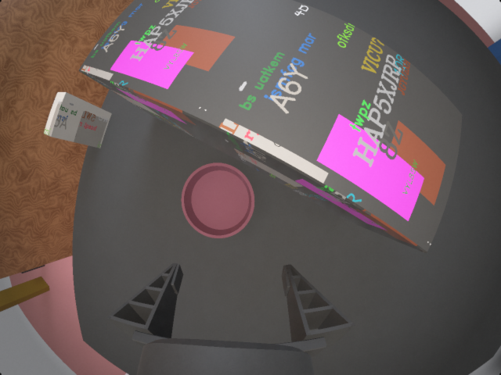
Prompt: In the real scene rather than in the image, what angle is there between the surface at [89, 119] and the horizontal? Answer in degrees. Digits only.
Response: 90

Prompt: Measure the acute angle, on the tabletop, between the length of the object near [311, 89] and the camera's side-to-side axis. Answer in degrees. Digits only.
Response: 29

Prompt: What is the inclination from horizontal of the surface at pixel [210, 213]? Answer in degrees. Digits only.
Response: 0

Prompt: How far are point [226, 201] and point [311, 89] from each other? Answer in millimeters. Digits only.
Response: 131

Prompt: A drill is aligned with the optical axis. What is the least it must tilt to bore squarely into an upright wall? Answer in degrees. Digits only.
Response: 85

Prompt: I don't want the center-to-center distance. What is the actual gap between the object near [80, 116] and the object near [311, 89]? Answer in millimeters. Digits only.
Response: 73

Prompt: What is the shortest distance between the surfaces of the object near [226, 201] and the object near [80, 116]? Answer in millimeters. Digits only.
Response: 143

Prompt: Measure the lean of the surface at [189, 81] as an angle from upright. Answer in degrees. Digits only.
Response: 90

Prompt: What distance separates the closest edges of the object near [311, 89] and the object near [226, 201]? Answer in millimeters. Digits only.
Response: 7

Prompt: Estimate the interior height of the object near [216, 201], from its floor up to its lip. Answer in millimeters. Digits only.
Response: 11

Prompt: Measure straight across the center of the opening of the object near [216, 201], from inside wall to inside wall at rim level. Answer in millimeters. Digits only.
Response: 62

